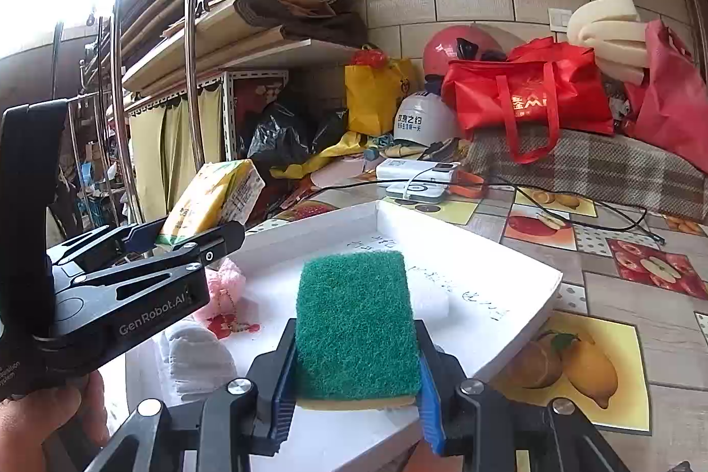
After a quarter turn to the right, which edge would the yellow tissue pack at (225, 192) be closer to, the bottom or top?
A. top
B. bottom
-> A
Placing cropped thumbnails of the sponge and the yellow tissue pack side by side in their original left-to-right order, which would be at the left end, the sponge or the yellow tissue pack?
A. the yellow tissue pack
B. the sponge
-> A
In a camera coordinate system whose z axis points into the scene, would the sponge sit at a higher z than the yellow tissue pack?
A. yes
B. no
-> B
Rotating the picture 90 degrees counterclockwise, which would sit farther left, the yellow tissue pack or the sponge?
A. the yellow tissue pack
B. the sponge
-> A
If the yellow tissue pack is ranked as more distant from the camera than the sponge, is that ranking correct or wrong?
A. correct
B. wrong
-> A
